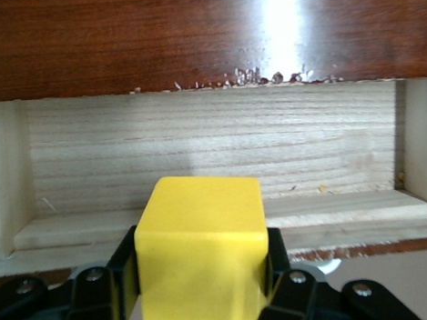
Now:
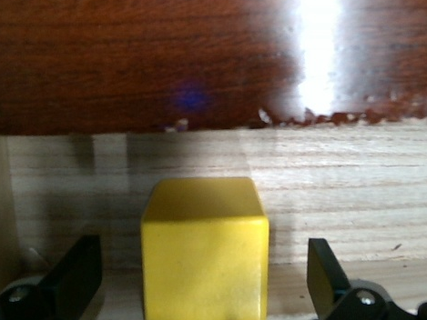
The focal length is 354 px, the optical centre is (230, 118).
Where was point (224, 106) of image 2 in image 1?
[157, 80]
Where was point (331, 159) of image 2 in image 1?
[244, 129]
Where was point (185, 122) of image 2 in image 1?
[139, 88]
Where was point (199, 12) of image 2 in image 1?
[144, 37]
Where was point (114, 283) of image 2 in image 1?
[101, 217]
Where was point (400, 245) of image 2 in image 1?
[295, 187]
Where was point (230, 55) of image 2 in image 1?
[159, 56]
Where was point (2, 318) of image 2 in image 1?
on the gripper
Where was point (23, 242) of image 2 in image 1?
[38, 194]
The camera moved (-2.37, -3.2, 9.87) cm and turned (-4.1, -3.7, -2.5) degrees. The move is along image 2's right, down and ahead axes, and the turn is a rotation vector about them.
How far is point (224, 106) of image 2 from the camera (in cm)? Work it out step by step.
Same point in image 1: (157, 80)
Lens distortion: small
Corrected for the turn = (157, 80) rotated by (4.1, 3.7, 2.5) degrees = (182, 52)
Disparity in y = 52 − 106 = -54 px
Pixels from centre = 52 − 118 = -66 px
Depth = (focal length × move down − pixels from centre × move ahead) ÷ disparity = (354 × (-3.2) − (-66) × 9.87) ÷ (-54) = (-1132.8 − (-651.42)) ÷ (-54) = -481.38 ÷ (-54) = 8.9 cm
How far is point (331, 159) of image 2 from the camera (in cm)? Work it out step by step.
Same point in image 1: (244, 129)
Lens distortion: small
Corrected for the turn = (244, 129) rotated by (4.1, 3.7, 2.5) degrees = (267, 105)
Disparity in x = 267 − 331 = -64 px
Pixels from centre = 267 − 230 = 37 px
Depth = (focal length × move right − pixels from centre × move ahead) ÷ disparity = (354 × (-2.37) − 37 × 9.87) ÷ (-64) = (-838.98 − 365.19) ÷ (-64) = -1204.17 ÷ (-64) = 18.8 cm
